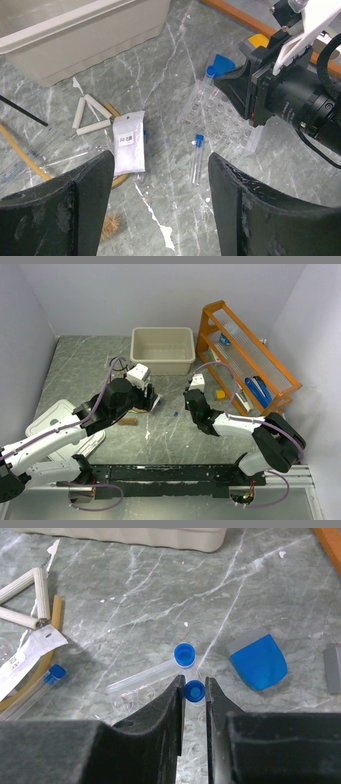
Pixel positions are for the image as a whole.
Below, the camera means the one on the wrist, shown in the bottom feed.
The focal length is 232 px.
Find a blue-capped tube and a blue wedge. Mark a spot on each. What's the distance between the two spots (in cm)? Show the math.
Blue-capped tube: pixel (194, 691), depth ≈ 13.8 cm
Blue wedge: pixel (257, 661), depth ≈ 21.0 cm
Gap across the image ≈ 5.7 cm
Depth gap = 21.0 - 13.8 = 7.2 cm
Straight-line distance = √(gap across the image² + depth gap²) = √(5.7² + 7.2²) = 9.2 cm
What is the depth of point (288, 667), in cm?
23.1
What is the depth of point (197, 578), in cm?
25.6
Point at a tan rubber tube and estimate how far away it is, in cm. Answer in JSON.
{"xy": [55, 608], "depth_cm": 23.5}
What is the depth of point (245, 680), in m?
0.218
